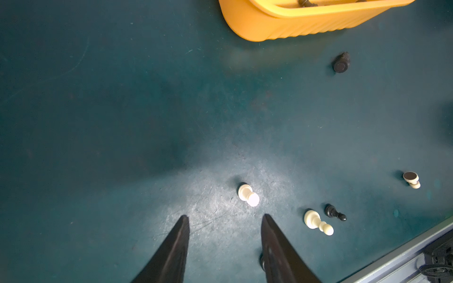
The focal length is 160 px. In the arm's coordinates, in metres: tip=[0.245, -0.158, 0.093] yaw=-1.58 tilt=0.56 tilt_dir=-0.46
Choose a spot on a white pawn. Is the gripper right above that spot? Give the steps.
White pawn: at (312, 218)
Going straight down, the gripper lands at: (204, 189)
Error right in the picture ≈ 0.136 m
Error up in the picture ≈ -0.044 m
Picture right, in the arm's axes = (cos(yaw), sin(yaw)) = (cos(-1.58), sin(-1.58)) = (-0.009, -1.000)
Picture up, in the arm's axes = (-sin(yaw), cos(yaw)) = (1.000, -0.009)
Move = error right · picture right + error up · picture up = 0.136 · (-0.009, -1.000) + (-0.044) · (1.000, -0.009) = (-0.045, -0.136) m
Target = tip + move = (0.245, -0.158) + (-0.045, -0.136) = (0.200, -0.294) m
Length of the move = √((-0.045)² + (-0.136)²) = 0.143 m
Lined up (within 0.02 m)? 0.143 ≥ 0.02, so no
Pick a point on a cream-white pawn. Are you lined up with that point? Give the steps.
Cream-white pawn: at (411, 177)
Going straight down, the gripper lands at: (204, 189)
Error right in the picture ≈ 0.326 m
Error up in the picture ≈ -0.004 m
Picture right, in the arm's axes = (cos(yaw), sin(yaw)) = (cos(-1.58), sin(-1.58)) = (-0.009, -1.000)
Picture up, in the arm's axes = (-sin(yaw), cos(yaw)) = (1.000, -0.009)
Move = error right · picture right + error up · picture up = 0.326 · (-0.009, -1.000) + (-0.004) · (1.000, -0.009) = (-0.007, -0.326) m
Target = tip + move = (0.245, -0.158) + (-0.007, -0.326) = (0.238, -0.484) m
Length of the move = √((-0.007)² + (-0.326)²) = 0.326 m
Lined up (within 0.02 m)? 0.326 ≥ 0.02, so no
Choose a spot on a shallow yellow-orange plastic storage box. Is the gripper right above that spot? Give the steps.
Shallow yellow-orange plastic storage box: at (260, 20)
Going straight down, the gripper lands at: (204, 189)
Error right in the picture ≈ 0.043 m
Error up in the picture ≈ 0.152 m
Picture right, in the arm's axes = (cos(yaw), sin(yaw)) = (cos(-1.58), sin(-1.58)) = (-0.009, -1.000)
Picture up, in the arm's axes = (-sin(yaw), cos(yaw)) = (1.000, -0.009)
Move = error right · picture right + error up · picture up = 0.043 · (-0.009, -1.000) + 0.152 · (1.000, -0.009) = (0.152, -0.044) m
Target = tip + move = (0.245, -0.158) + (0.152, -0.044) = (0.397, -0.202) m
Length of the move = √(0.152² + (-0.044)²) = 0.158 m
Lined up (within 0.02 m)? 0.158 ≥ 0.02, so no
